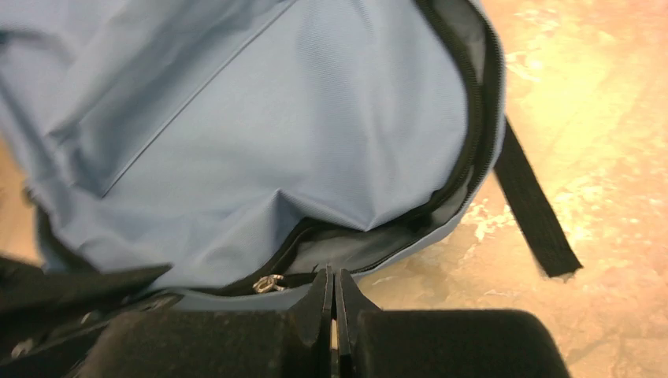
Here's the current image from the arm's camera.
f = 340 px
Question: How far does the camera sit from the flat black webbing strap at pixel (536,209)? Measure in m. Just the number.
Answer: 0.249

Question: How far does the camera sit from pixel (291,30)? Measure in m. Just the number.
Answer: 0.229

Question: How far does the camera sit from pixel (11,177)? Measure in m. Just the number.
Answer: 0.370

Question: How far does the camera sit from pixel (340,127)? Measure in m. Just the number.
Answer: 0.219

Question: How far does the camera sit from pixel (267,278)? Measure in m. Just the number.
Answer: 0.180

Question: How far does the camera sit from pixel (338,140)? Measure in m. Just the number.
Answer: 0.219

